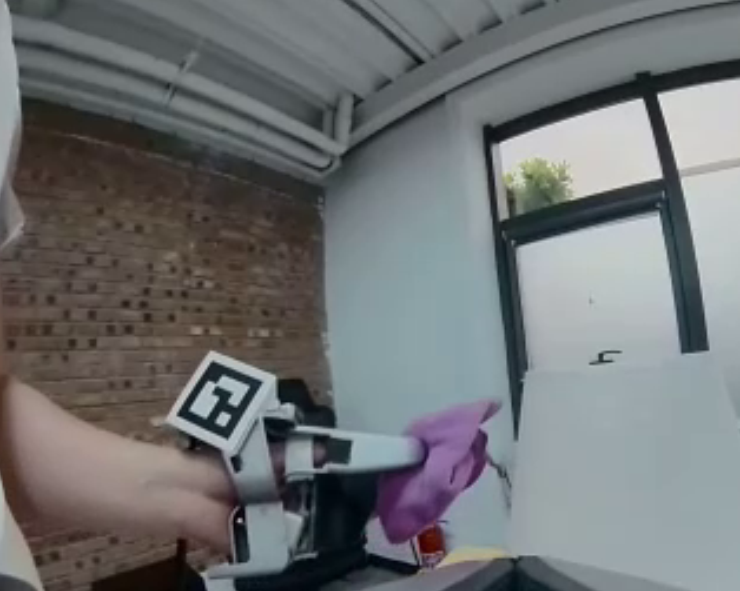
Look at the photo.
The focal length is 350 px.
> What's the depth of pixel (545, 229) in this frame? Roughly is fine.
Pixel (545, 229) sits about 168 cm away.
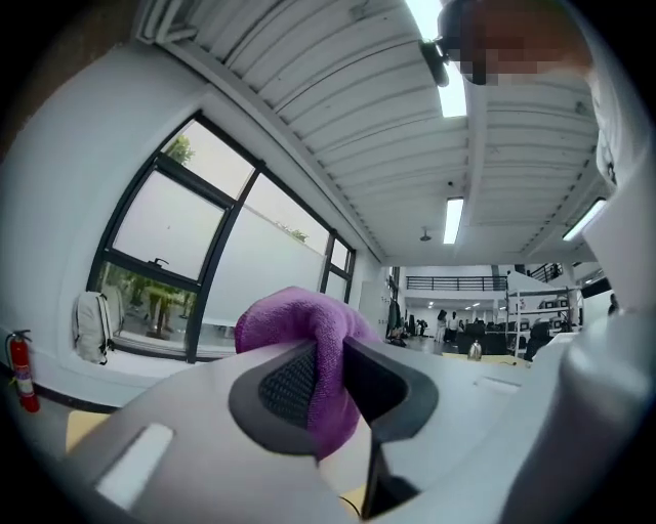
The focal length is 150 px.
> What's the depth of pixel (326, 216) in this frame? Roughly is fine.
Pixel (326, 216) sits about 252 cm away.
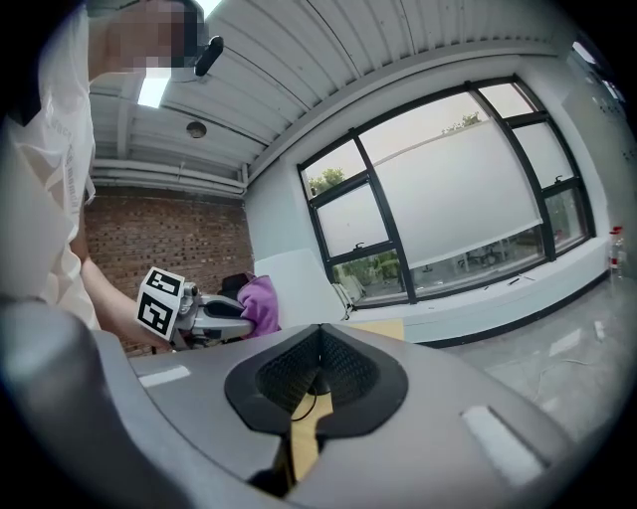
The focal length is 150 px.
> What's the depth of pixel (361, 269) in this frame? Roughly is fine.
Pixel (361, 269) sits about 178 cm away.
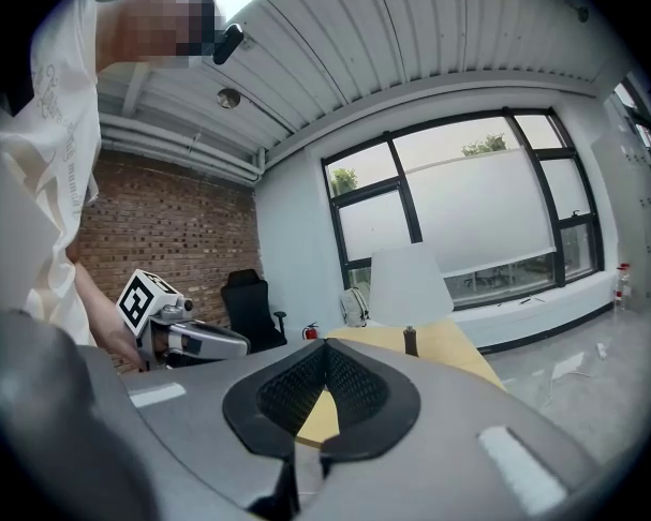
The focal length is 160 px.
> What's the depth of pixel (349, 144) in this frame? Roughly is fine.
Pixel (349, 144) sits about 181 cm away.
